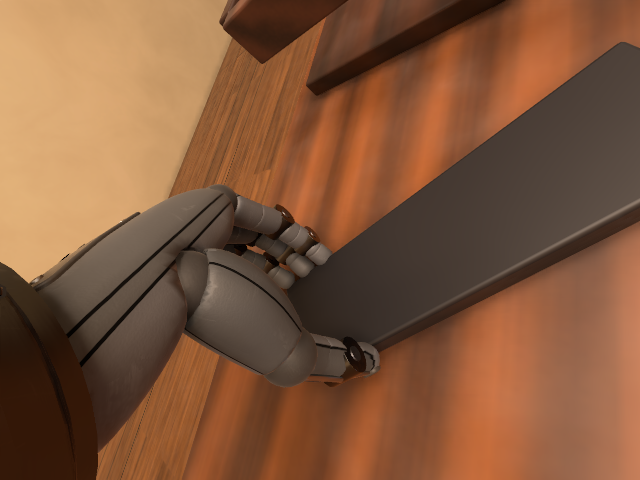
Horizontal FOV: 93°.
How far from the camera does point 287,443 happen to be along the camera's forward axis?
16.0 cm

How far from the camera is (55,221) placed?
5.525ft

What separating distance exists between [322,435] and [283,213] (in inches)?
4.32

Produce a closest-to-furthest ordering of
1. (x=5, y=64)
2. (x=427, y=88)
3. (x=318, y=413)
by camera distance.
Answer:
(x=318, y=413) → (x=427, y=88) → (x=5, y=64)

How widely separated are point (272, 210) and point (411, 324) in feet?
0.256

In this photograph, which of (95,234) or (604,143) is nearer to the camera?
(604,143)

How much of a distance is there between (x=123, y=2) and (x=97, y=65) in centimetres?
47.8

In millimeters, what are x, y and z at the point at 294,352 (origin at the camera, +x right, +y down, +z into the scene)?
(-7, 33, 90)

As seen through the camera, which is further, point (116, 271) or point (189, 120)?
point (189, 120)

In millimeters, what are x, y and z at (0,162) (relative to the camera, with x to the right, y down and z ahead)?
(-1612, -391, 1540)

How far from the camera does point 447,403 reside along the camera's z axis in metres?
0.117

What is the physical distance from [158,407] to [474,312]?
140.3 cm

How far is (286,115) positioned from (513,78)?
4.193 ft

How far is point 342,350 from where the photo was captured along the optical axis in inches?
4.32

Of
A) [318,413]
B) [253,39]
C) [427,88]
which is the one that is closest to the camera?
[318,413]

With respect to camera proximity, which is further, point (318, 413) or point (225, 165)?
point (225, 165)

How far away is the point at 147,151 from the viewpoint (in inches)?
79.38

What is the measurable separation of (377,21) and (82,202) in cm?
210.3

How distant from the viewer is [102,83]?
6.067ft

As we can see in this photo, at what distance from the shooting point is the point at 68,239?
172.2cm

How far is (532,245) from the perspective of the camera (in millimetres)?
104

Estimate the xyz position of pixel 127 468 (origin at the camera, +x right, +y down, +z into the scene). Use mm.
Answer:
(-741, 880, 1175)

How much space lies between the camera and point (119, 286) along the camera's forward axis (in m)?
0.061
